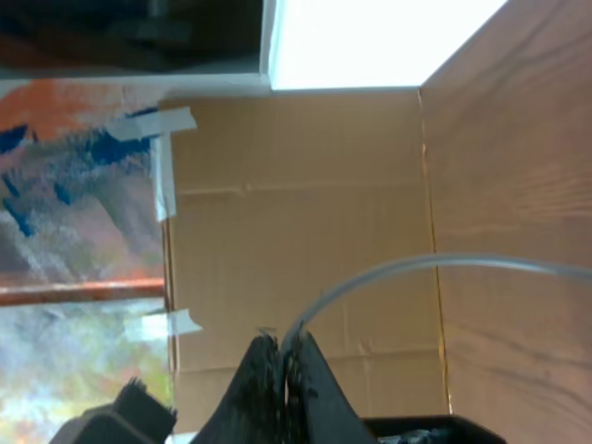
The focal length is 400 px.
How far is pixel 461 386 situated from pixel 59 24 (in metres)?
1.166

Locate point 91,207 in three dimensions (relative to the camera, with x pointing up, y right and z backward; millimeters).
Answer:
(30, -438, -832)

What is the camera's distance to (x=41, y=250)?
812 millimetres

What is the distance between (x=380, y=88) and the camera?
929 millimetres

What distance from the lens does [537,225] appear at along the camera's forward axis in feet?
1.957

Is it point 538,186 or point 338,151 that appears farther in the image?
point 338,151

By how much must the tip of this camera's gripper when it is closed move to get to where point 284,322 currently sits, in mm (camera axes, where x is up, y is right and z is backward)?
(-181, -21, -765)

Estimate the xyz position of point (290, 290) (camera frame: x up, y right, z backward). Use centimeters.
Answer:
(-14.8, -1.3, -86.7)

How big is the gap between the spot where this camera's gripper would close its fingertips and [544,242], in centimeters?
60.7

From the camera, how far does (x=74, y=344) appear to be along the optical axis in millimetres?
805

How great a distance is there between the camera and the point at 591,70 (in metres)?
0.492

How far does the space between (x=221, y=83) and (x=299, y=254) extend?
42.1 centimetres

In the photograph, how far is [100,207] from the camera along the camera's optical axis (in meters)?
0.835

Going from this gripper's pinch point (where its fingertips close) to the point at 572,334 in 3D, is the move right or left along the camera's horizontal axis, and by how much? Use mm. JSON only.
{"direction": "right", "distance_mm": 370}

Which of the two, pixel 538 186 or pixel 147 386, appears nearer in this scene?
pixel 538 186

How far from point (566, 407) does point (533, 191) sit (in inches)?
11.87

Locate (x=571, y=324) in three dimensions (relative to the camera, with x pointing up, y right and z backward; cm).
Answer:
(-13.6, 36.4, -54.5)

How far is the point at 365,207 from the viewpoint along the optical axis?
90.4cm

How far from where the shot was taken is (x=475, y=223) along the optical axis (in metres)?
0.751

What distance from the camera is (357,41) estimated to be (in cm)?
71.8

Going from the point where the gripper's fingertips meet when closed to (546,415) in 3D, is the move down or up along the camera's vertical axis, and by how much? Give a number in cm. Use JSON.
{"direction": "down", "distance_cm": 24.7}

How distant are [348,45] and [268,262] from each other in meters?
0.458

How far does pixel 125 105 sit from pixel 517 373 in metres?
0.911

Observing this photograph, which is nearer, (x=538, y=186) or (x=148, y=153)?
(x=538, y=186)

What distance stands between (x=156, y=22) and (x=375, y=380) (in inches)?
36.86
